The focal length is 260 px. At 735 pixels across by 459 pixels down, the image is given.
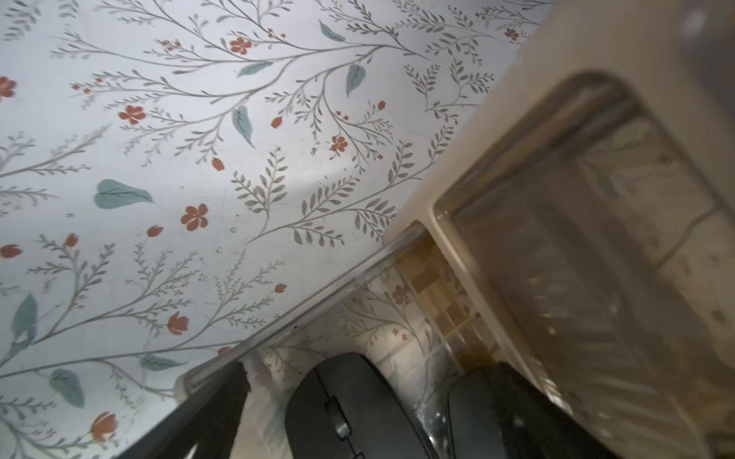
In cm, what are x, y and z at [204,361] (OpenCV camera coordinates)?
(-9.2, 7.0, 14.6)

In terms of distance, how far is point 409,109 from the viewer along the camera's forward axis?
21.4 cm

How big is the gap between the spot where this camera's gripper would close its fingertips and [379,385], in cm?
5.7

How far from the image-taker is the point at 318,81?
205mm

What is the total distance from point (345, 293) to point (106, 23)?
246 mm

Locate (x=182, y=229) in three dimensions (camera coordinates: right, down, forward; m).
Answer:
(-0.115, 0.001, 0.160)

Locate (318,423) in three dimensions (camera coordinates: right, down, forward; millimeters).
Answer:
(-26, 96, 135)

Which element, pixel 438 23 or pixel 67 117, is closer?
pixel 67 117

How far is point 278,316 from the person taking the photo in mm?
158

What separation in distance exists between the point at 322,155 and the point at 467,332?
0.511 ft

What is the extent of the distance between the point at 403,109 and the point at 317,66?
0.251 ft

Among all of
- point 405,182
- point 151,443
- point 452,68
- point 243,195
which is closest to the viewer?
point 151,443

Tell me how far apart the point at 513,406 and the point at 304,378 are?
108mm

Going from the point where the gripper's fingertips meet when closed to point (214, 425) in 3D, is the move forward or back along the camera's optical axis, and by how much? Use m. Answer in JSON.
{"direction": "back", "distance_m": 0.017}

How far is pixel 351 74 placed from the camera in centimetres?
21.2

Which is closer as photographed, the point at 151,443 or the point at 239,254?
the point at 151,443

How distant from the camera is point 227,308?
0.154 metres

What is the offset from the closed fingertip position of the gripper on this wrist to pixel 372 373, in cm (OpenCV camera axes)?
(0.3, 2.6, 5.0)

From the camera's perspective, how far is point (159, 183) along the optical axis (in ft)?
0.538

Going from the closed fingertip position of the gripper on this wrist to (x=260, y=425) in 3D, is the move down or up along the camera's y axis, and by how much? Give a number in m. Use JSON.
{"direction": "down", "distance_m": 0.052}

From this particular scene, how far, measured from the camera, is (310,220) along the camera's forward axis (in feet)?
0.579

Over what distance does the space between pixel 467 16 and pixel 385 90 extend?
128mm

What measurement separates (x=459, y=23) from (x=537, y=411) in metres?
0.298

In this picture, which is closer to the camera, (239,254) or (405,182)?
(239,254)

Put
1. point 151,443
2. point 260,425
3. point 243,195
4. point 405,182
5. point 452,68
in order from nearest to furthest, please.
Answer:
1. point 151,443
2. point 260,425
3. point 243,195
4. point 405,182
5. point 452,68

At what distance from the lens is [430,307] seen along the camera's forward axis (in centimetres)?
17.7

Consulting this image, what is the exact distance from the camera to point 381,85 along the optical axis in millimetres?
215
